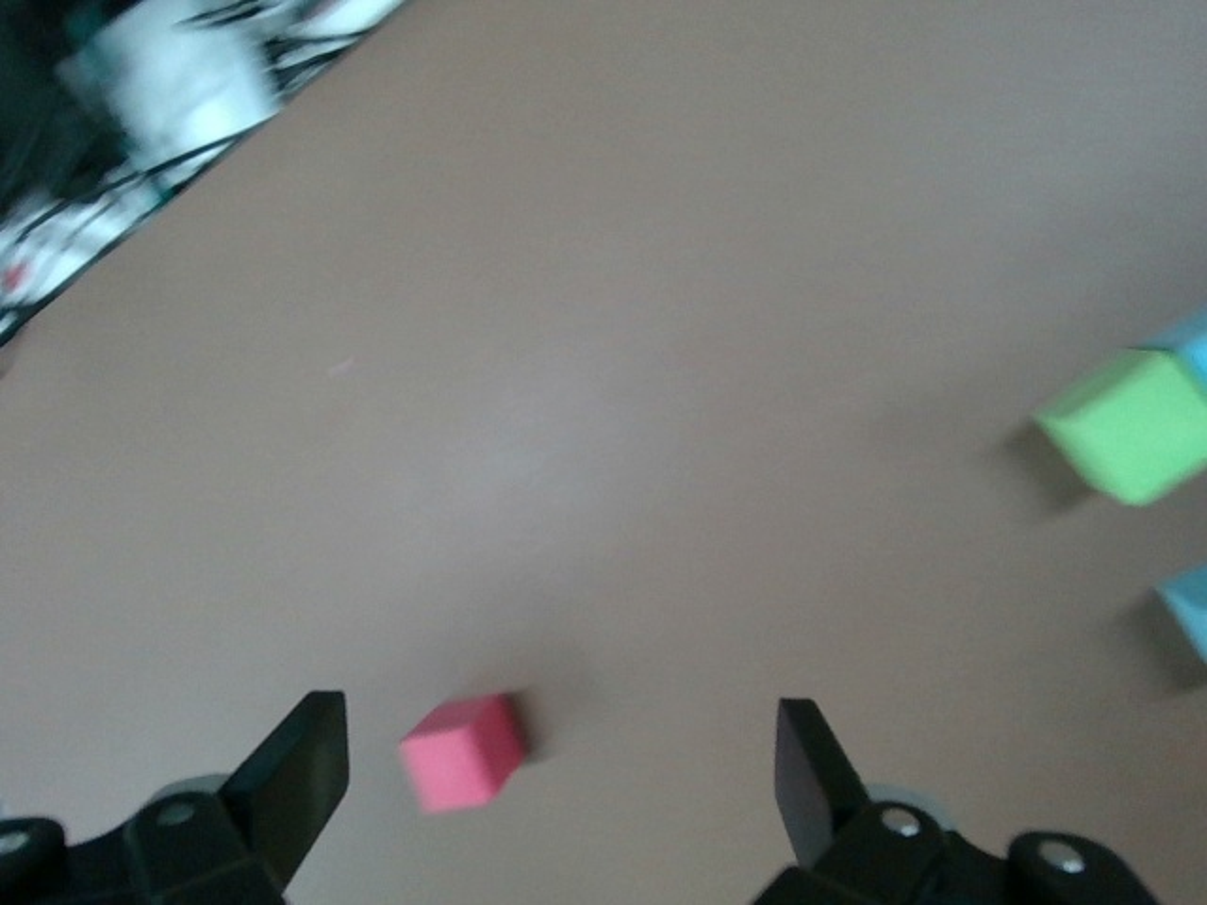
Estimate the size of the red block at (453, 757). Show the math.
Actual size ≈ 9.9 cm
Edges: (408, 772), (533, 731)
Size in pixels = √((533 − 408)² + (772 − 731)²) = 132 px
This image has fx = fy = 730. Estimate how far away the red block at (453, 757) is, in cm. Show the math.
Depth = focal length × actual size / size in pixels = 730 × 9.9 / 132 = 54.8 cm
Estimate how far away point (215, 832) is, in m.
0.100
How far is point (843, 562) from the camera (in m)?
0.492
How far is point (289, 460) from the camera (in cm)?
60.0
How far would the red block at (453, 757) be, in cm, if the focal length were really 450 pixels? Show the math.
Depth = focal length × actual size / size in pixels = 450 × 9.9 / 132 = 33.8 cm
